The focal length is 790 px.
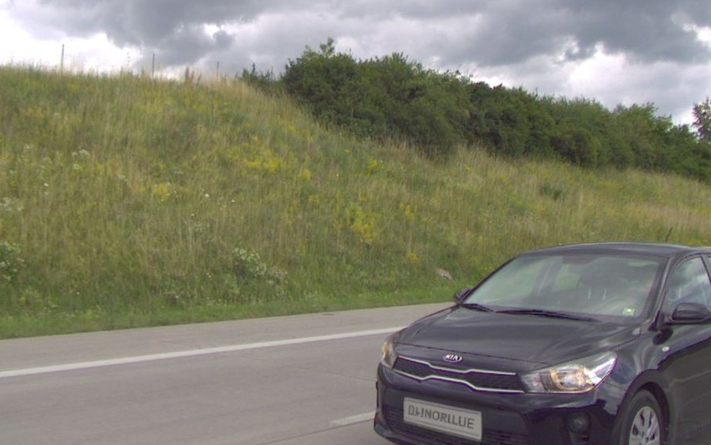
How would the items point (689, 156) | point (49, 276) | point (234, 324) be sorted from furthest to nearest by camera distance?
point (689, 156), point (49, 276), point (234, 324)

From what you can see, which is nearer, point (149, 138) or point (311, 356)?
point (311, 356)

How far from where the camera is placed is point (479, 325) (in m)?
5.55

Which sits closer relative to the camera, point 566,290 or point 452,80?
point 566,290

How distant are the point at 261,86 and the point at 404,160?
328 inches

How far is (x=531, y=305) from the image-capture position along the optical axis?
5963 mm

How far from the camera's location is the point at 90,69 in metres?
30.6

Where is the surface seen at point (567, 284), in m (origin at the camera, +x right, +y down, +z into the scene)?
(1.81, 0.52, 7.14)

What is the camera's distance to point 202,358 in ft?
30.8

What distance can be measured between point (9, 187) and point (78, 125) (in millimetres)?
5954

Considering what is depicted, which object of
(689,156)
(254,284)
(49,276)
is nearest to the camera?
(49,276)

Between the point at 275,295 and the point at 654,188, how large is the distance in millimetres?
44459

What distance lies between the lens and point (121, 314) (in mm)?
13245

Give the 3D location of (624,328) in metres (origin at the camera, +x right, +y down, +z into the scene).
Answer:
(1.63, 0.63, 5.13)

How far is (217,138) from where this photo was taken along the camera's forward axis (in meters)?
29.0

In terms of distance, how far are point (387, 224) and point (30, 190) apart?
41.6 feet

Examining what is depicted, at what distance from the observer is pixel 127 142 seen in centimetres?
2529

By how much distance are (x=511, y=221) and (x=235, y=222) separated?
15589 mm

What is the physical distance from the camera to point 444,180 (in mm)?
36250

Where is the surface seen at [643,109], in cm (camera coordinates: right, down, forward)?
(2461, -941, 7273)

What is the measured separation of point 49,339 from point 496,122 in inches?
1546

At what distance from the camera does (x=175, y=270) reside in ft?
59.7

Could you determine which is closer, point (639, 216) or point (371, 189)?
point (371, 189)
